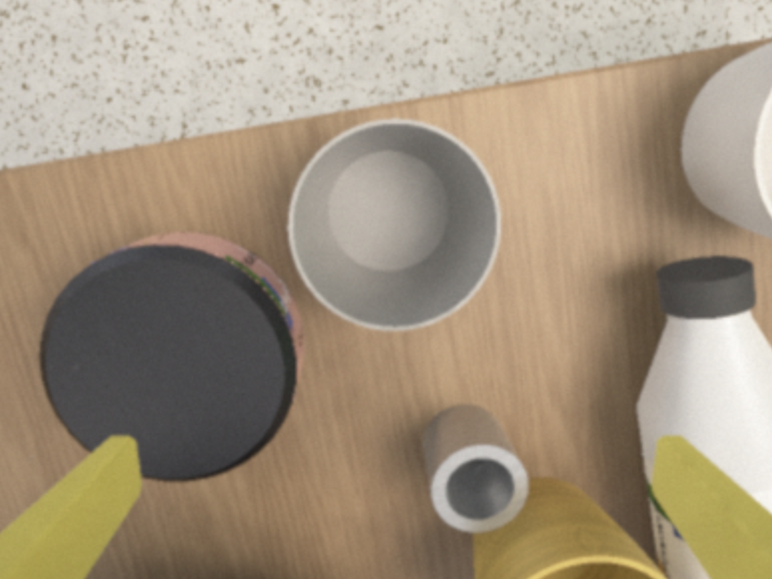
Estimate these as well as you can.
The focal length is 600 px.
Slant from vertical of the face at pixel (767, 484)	88 deg
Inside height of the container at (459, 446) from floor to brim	3 centimeters
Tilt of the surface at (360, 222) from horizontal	0 deg
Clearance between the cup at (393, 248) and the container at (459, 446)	5 centimeters
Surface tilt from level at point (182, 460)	0 deg
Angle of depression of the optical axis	76 deg
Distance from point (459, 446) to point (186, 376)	10 centimeters
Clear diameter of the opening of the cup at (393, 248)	6 centimeters
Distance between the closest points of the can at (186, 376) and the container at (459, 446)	6 centimeters
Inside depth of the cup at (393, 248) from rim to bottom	4 centimeters
